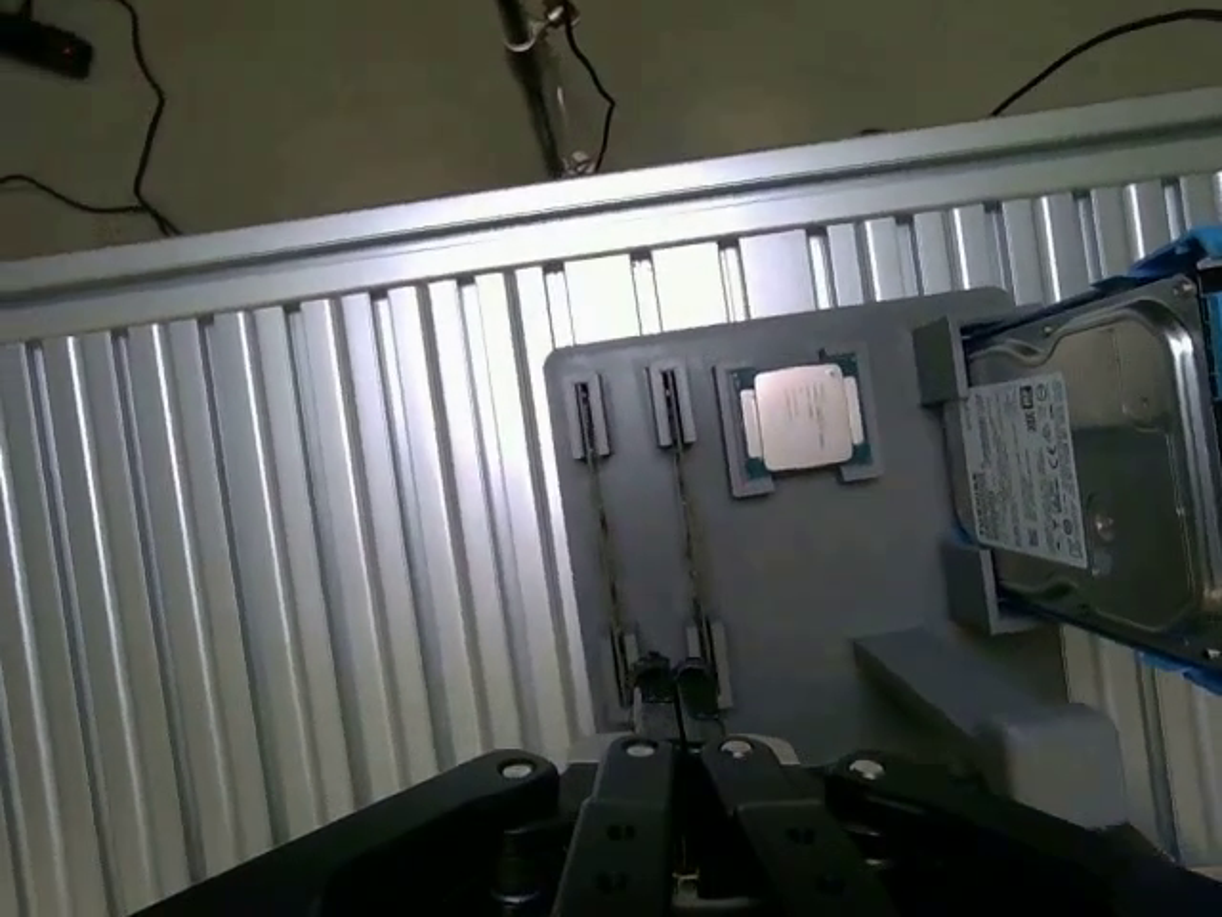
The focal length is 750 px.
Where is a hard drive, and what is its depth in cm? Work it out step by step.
Location: (1083, 434)
Edges: (1069, 307), (1104, 633)
Size in the image = √((1104 − 1069)² + (633 − 307)²) = 328 px
Physical size ≈ 10.1 cm
Distance from the camera = focal length × physical size ÷ size in the image = 750 × 10.1 ÷ 328 = 23.1 cm
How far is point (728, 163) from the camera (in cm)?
33.5
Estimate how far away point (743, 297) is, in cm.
33.7
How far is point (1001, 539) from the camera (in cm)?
28.3
